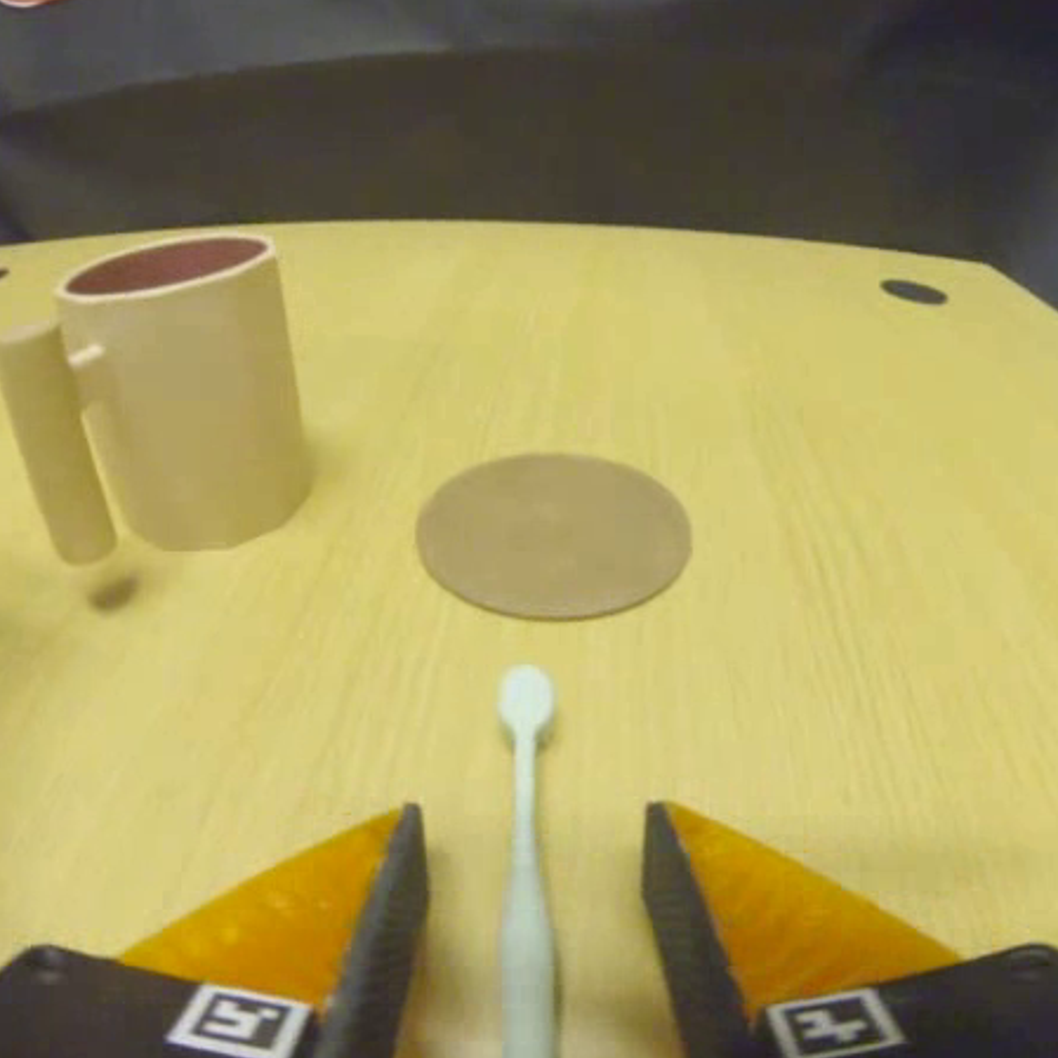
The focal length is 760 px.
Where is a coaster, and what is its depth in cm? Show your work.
Pixel: (552, 536)
Edge pixels: (415, 537), (691, 537)
Apparent span = 691 - 415 = 276 px
Physical span ≈ 9.3 cm
Depth = focal length · physical span / apparent span = 760 · 9.3 / 276 = 25.6 cm
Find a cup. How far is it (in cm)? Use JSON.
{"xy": [180, 387], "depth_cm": 20.6}
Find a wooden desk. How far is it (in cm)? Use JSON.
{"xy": [1037, 599], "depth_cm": 21.7}
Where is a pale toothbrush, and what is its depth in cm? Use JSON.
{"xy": [529, 953], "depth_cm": 12.1}
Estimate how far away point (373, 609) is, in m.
0.221
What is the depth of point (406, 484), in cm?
28.2
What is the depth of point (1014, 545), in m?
0.243
